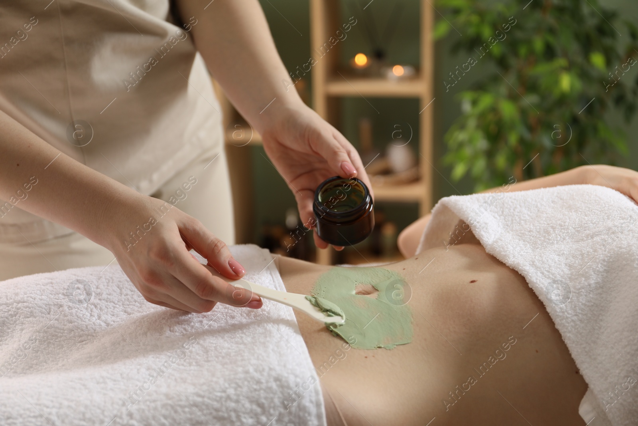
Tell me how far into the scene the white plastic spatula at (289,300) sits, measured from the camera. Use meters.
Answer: about 0.753 meters
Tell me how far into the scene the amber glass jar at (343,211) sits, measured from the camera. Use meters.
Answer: about 0.841 meters
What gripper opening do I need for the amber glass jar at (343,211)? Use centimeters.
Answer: about 6.5 centimeters
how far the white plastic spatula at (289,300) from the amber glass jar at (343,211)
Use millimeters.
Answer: about 135 millimeters
